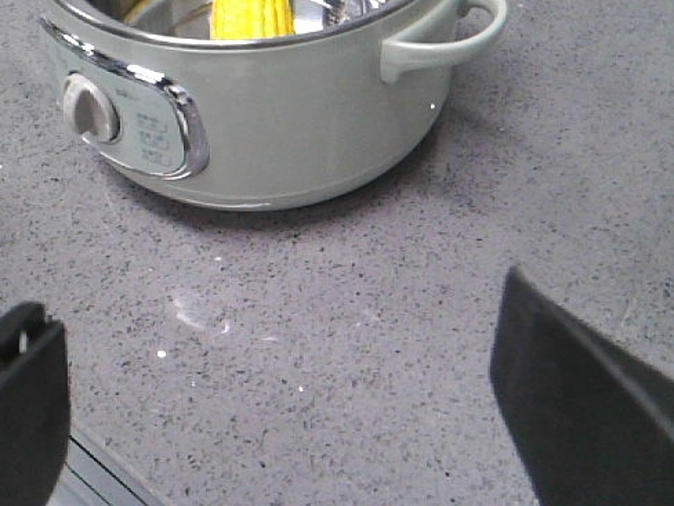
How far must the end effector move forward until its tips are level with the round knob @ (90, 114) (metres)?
It's 0.243 metres.

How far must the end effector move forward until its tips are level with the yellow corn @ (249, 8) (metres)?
It's 0.305 metres.

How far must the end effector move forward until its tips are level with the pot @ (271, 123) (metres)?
It's 0.221 metres.

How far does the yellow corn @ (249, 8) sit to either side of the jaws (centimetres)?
That's 1.3 centimetres to the left.

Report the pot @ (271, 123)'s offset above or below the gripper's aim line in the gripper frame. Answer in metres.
In the gripper frame, the vertical correction needed to align with the pot @ (271, 123) is 0.030 metres down.

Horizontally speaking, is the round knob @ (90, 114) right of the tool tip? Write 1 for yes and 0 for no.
0

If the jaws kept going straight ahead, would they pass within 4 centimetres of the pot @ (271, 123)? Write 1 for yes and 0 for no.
1

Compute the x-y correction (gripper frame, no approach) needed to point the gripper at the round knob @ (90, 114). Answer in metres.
Move 0.095 metres to the left and 0.032 metres down.

